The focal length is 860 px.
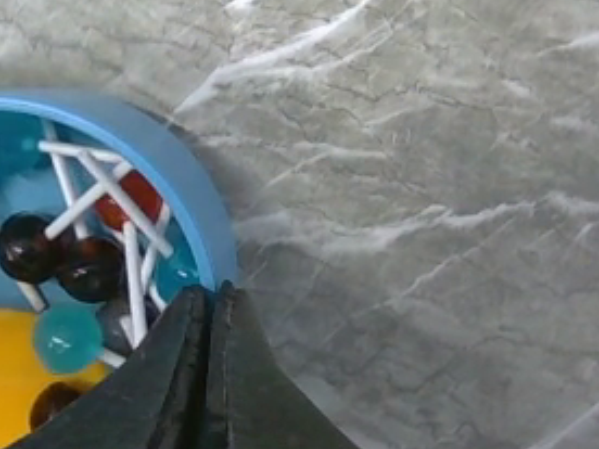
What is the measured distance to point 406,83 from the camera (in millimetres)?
177

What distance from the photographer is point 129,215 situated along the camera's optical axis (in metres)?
0.171

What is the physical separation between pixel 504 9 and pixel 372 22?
0.026m

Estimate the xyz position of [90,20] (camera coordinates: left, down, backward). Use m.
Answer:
(0.044, -0.043, -0.177)

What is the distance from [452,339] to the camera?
187 millimetres

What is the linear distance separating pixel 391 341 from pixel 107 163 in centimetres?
7.2

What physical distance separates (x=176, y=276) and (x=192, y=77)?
0.139 ft

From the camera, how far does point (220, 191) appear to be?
183 mm

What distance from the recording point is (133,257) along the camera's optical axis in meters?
0.173

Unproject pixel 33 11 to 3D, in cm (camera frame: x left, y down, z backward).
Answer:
(5.7, -4.5, -17.7)

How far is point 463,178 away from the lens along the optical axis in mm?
180

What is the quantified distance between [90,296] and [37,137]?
35 mm

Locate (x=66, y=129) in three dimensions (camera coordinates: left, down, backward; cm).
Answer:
(4.9, -2.0, -17.7)

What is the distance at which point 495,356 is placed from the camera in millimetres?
188

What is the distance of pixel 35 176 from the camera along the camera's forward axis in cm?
18.0

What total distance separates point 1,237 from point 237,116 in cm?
5.6

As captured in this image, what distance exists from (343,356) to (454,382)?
25 mm

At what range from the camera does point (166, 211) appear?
172 mm
